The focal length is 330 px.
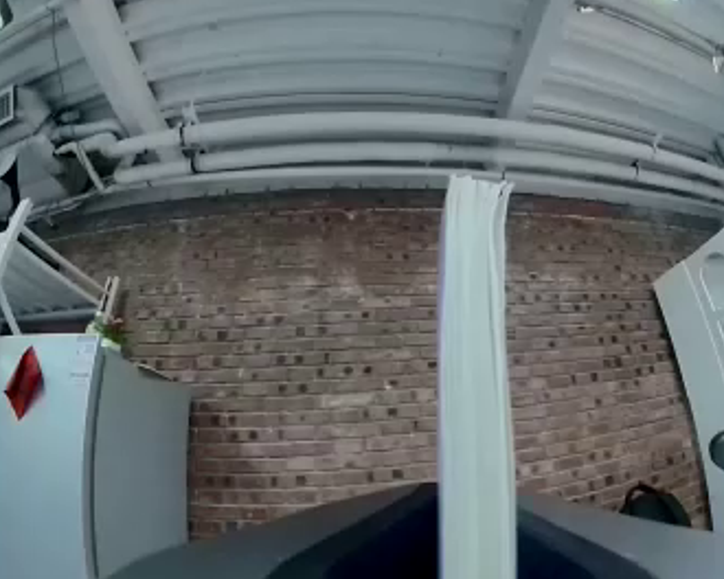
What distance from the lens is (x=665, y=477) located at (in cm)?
95.5

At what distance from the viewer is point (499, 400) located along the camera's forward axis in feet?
0.271

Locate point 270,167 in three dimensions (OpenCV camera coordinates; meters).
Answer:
(-0.447, -0.578, 1.605)

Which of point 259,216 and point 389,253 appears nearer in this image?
point 389,253

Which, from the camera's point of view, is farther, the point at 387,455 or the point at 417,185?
the point at 417,185

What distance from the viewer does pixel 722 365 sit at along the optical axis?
0.875m

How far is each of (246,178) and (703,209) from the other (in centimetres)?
304.8

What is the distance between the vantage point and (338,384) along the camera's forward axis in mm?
1317

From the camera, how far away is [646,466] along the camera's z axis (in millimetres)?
998

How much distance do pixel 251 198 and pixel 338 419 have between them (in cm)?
122.0

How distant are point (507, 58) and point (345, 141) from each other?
909 mm

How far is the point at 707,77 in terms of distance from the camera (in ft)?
3.624

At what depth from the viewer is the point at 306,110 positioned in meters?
1.711

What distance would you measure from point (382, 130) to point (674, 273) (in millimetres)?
1588

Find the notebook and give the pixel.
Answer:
(477, 485)

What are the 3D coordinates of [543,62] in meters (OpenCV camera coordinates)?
(0.757, -1.086, 1.231)

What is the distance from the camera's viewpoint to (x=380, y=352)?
4.480 ft
